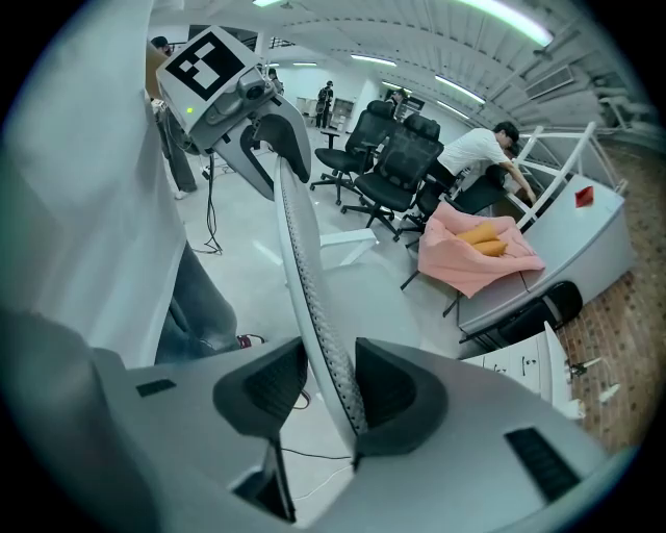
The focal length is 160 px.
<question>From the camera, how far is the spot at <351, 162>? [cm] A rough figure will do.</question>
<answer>142</answer>
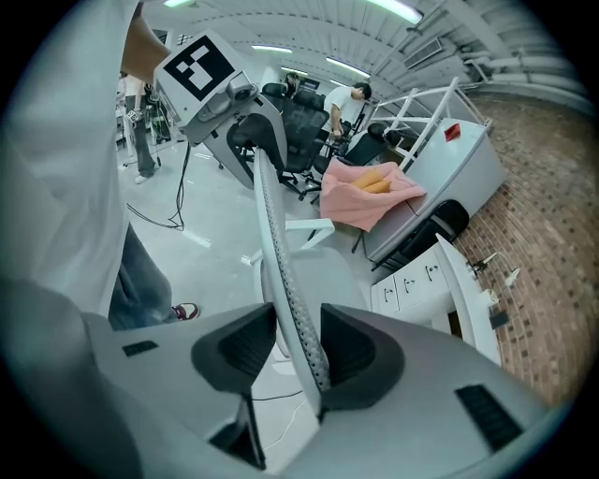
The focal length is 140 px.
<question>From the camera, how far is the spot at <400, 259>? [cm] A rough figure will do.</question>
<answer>116</answer>
